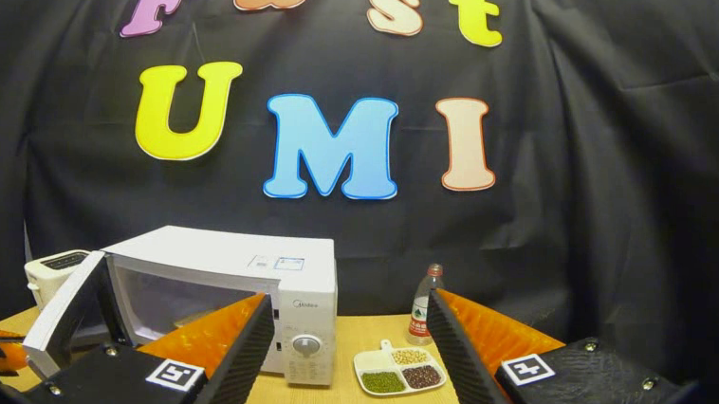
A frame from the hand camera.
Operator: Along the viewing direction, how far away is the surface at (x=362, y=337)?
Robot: It's roughly 0.602 m from the lens.
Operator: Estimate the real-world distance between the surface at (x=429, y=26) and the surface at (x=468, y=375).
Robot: Somewhere around 0.957 m.
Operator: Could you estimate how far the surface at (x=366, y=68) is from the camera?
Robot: About 0.742 m from the camera.
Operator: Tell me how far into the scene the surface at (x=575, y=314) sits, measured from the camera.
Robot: I'd say 0.682 m.
